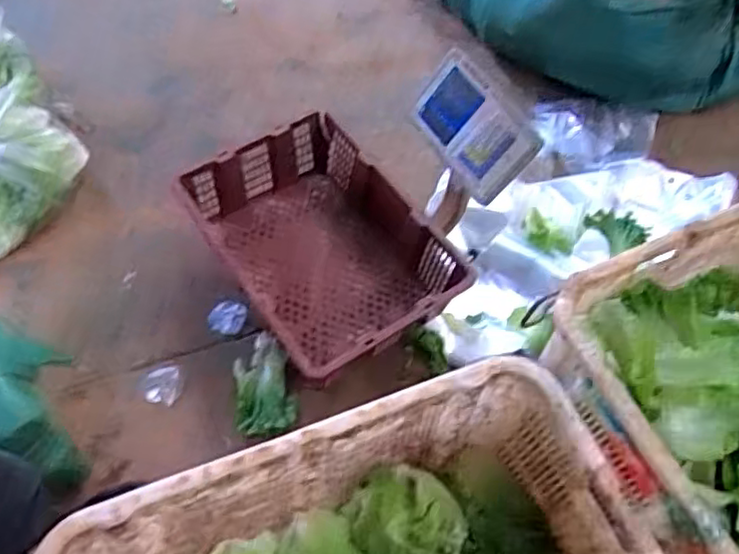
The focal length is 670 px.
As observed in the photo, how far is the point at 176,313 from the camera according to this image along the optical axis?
136.4 cm

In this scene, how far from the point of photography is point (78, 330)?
1339mm

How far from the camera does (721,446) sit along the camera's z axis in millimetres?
1057

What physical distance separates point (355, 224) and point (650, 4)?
0.848m

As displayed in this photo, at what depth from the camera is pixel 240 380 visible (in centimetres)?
126.1

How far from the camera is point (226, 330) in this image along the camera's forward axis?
53.25 inches

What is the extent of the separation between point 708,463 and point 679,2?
103.5cm

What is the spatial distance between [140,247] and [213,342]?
10.64 inches

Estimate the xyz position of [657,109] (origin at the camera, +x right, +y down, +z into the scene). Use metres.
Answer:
(0.749, -0.436, 1.742)

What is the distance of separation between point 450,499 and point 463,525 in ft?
0.168

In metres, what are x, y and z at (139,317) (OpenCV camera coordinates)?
(-0.465, 0.082, 1.361)

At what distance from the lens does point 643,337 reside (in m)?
1.099

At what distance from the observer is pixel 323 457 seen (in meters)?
0.928

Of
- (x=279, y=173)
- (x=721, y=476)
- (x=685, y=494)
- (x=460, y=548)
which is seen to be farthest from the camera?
(x=279, y=173)

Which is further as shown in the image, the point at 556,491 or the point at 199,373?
the point at 199,373

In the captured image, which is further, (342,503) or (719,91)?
(719,91)

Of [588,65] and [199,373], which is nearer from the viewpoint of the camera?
[199,373]

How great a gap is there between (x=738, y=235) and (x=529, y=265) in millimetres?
385

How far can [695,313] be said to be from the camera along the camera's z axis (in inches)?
43.93

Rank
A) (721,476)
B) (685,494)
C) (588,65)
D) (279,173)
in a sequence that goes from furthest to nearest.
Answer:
(588,65) > (279,173) > (721,476) > (685,494)

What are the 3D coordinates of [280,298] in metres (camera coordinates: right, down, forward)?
(-0.171, 0.041, 1.289)

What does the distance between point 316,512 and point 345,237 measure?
1.752 ft

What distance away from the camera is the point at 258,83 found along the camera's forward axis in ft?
6.177
